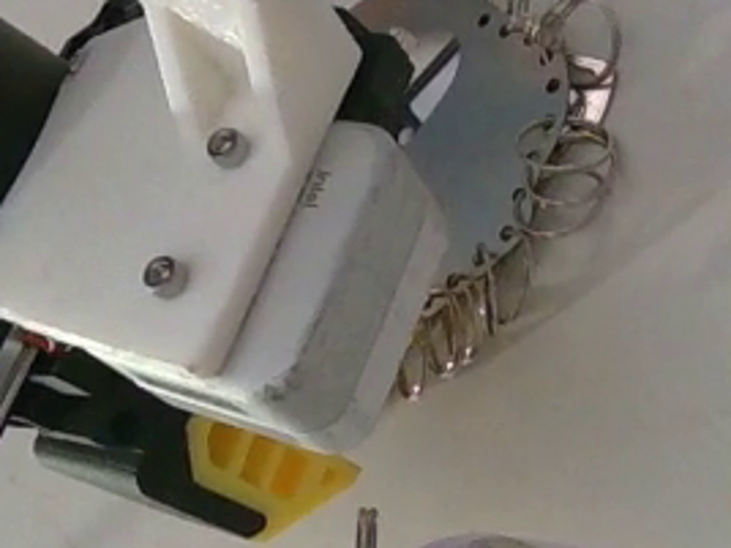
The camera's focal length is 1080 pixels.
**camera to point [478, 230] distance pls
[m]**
0.276

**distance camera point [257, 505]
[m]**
0.222

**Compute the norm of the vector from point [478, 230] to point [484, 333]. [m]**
0.028

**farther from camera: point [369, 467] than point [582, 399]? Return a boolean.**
true

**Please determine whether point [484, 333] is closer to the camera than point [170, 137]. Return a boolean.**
false

